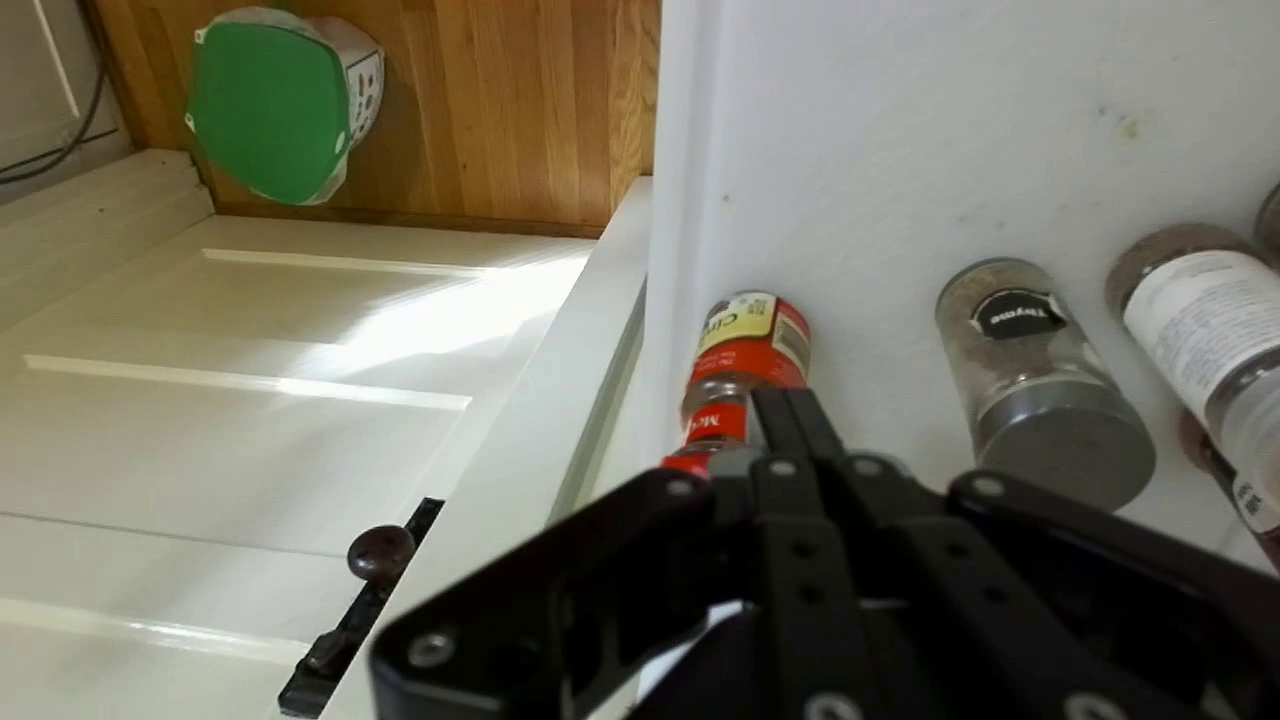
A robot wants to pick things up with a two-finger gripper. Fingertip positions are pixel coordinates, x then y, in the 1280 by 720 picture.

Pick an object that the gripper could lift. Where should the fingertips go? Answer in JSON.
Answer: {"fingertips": [[1022, 482], [1096, 277]]}

